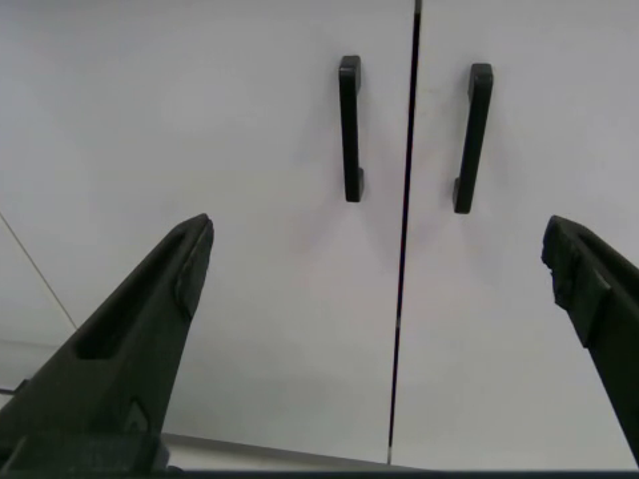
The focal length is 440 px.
camera depth of the point at (376, 427):
20.8 inches.
the point at (519, 366) depth value:
15.4 inches.
nearer item, the point at (221, 161) vs the point at (249, 274):
The point at (221, 161).
depth order the point at (482, 212) vs the point at (475, 335) - farther:
The point at (475, 335).
measured distance the point at (376, 427) to the point at (221, 161):
15.0 inches.
depth at the point at (356, 131):
10.3 inches.
